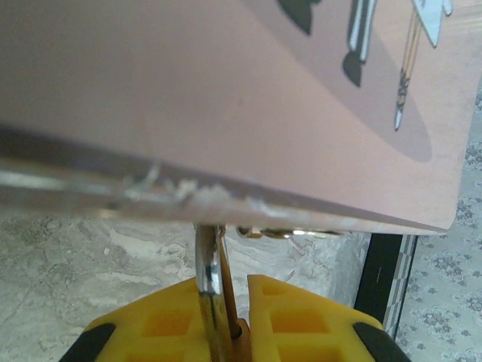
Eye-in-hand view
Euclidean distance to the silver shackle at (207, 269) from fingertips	4 centimetres
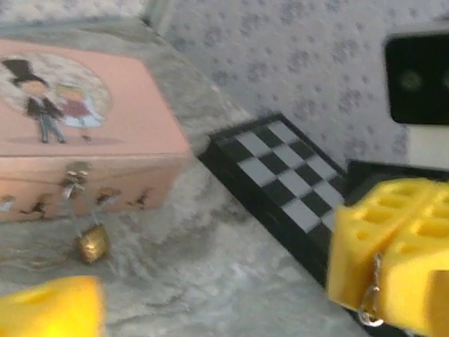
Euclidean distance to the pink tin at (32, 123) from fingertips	36 centimetres
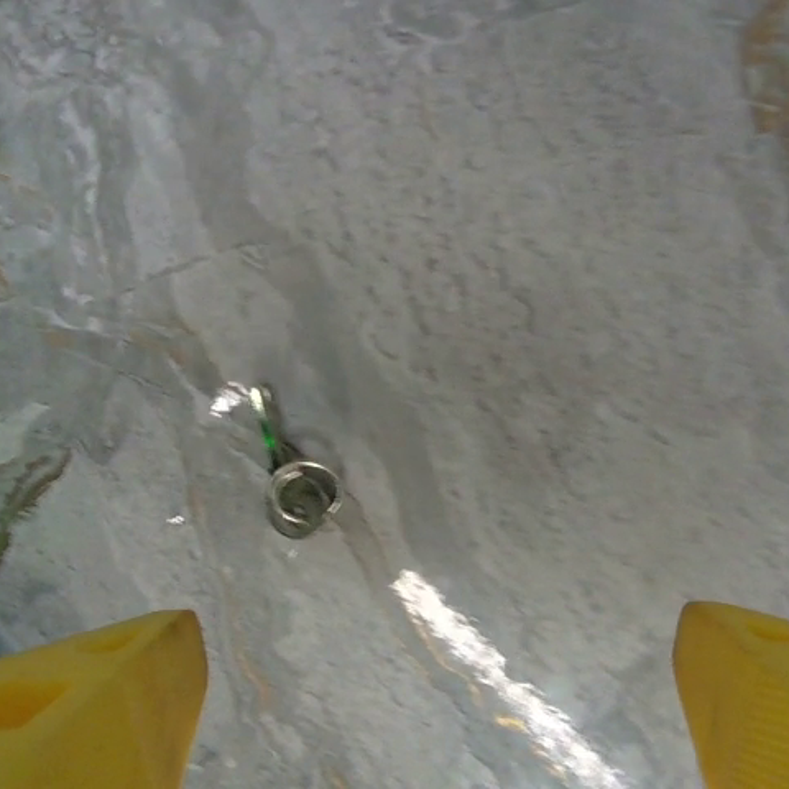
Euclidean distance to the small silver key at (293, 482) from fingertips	6 centimetres
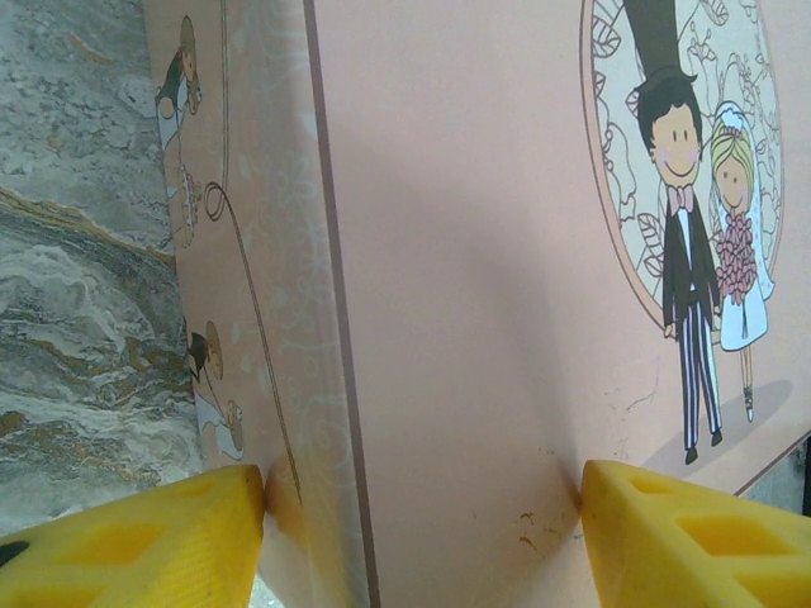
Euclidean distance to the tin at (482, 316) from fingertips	4 centimetres
